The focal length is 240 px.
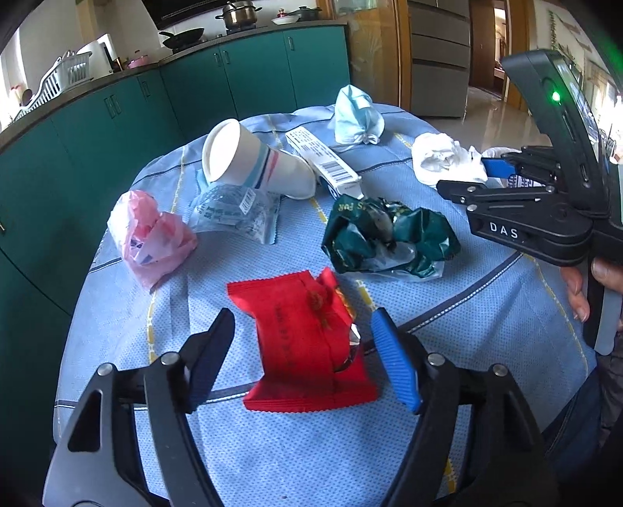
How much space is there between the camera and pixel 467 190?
140 mm

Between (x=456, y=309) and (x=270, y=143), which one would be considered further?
(x=270, y=143)

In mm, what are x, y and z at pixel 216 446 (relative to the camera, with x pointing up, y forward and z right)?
(-113, 97, -49)

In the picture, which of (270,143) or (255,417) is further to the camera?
(270,143)

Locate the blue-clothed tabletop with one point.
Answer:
(312,461)

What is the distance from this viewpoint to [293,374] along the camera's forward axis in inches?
4.15

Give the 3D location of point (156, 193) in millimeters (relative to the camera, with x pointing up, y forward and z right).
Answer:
(81, 289, -207)

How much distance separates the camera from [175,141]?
4.139ft

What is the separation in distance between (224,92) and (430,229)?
1666 mm

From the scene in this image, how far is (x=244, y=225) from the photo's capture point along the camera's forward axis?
206 millimetres

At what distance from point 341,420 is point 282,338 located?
57 millimetres

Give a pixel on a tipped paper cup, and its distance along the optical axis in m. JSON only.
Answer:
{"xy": [250, 164], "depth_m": 0.167}

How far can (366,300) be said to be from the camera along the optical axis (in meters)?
0.149

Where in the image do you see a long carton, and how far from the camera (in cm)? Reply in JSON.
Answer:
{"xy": [322, 161], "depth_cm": 19.3}

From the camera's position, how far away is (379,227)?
13.3 cm

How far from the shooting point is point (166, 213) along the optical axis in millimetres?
164

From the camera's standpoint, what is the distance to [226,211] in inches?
7.48

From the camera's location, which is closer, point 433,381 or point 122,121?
point 433,381

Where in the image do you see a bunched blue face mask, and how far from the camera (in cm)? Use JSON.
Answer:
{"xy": [355, 114], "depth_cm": 25.8}

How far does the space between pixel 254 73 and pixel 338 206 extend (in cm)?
161.2

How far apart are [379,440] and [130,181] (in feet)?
3.509
